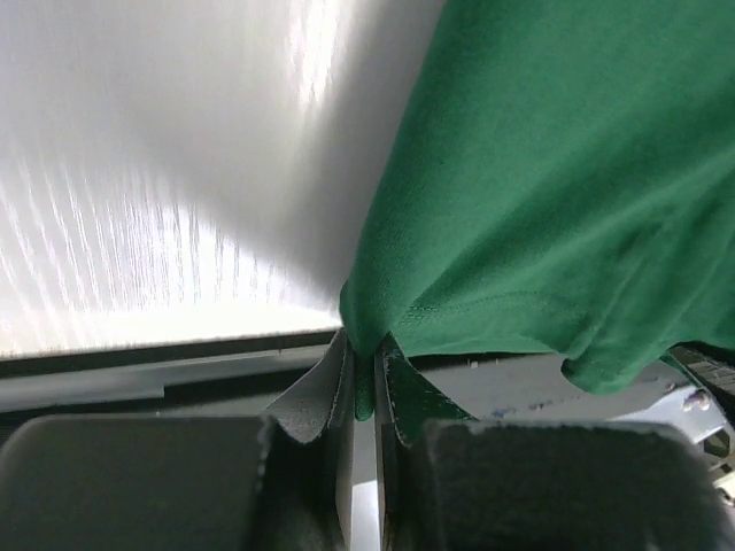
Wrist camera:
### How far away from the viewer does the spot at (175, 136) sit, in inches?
The camera is 3.7 in from the spot at (175, 136).

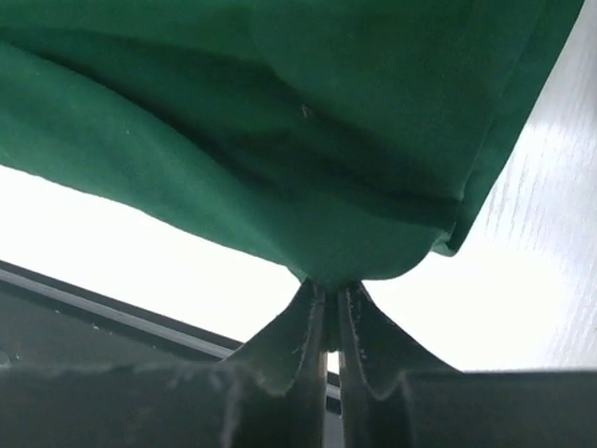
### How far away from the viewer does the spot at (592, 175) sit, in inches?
The camera is 7.0 in from the spot at (592, 175).

